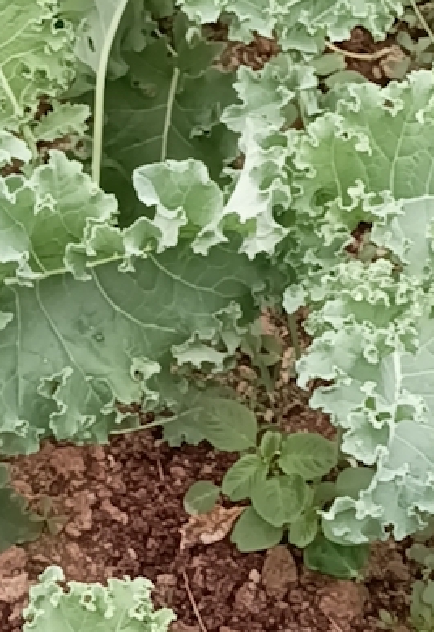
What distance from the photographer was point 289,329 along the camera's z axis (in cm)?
246

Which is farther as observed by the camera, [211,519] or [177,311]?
[211,519]

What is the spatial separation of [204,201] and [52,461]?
0.77m

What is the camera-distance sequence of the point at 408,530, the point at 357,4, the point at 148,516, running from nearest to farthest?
the point at 408,530 < the point at 357,4 < the point at 148,516

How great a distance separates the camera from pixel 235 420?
7.39 ft

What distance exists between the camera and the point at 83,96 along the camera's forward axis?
2.28 meters

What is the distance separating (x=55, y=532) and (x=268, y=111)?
0.85 m

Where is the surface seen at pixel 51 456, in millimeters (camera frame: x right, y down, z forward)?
(-296, 250, 2363)

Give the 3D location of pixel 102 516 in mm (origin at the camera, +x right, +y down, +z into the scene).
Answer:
(-200, 351, 2318)

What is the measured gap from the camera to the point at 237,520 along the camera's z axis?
7.51 ft

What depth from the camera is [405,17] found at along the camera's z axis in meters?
2.83

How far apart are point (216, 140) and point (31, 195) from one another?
23.7 inches

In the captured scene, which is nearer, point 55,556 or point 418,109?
point 418,109

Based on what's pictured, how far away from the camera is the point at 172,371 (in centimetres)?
229

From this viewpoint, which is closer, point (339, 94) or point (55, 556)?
point (339, 94)

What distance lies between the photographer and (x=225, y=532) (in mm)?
2297

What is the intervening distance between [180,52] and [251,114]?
365mm

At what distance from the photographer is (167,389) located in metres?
2.26

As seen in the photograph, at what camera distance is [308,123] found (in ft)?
6.11

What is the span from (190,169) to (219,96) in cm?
50

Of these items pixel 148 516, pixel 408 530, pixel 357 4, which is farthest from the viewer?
pixel 148 516

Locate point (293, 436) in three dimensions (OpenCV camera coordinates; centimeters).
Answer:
(13, 20, 226)

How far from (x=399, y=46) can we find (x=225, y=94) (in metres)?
0.76
